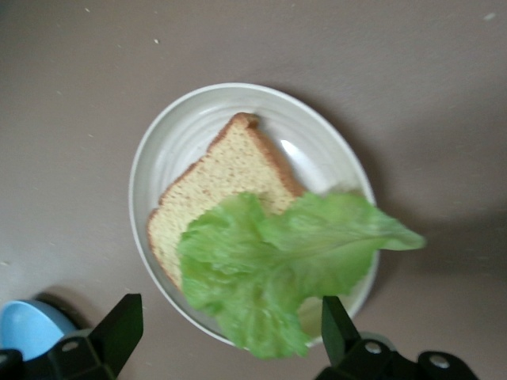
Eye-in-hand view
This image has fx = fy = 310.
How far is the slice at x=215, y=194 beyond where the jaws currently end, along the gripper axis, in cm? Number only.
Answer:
6.8
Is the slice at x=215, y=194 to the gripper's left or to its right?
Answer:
left
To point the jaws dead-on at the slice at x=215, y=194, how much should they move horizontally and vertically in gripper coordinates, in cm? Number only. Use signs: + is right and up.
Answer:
[-1.8, 5.0]
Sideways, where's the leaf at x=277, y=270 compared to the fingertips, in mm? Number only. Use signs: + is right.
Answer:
25
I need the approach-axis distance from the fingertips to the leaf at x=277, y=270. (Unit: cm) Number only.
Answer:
3.4
